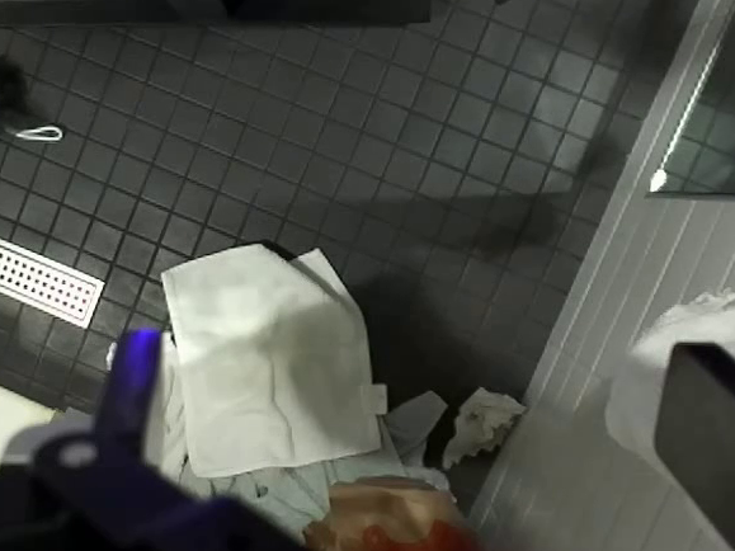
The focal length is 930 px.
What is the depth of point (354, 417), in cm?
129.4
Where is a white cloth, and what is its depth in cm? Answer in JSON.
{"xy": [273, 361], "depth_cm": 129.3}
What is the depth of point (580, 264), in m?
1.305
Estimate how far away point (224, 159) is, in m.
1.326
